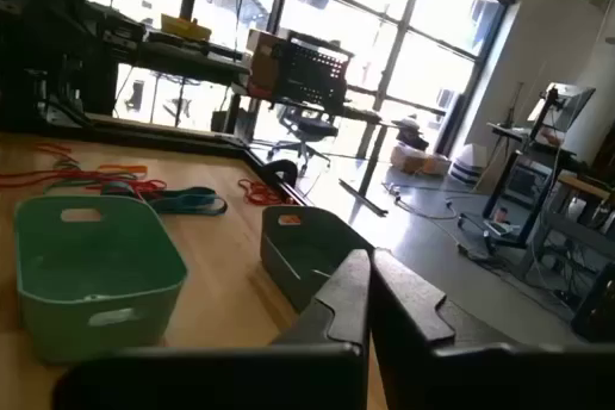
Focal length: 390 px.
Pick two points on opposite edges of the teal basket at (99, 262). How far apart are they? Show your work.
Real span ≈ 13.9 cm
Opposite edges: (18, 281), (186, 273)
Span in pixels = √((186 − 18)² + (281 − 273)²) = 168 px
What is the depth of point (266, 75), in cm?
235.8
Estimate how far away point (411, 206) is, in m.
3.827
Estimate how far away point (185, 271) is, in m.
0.297
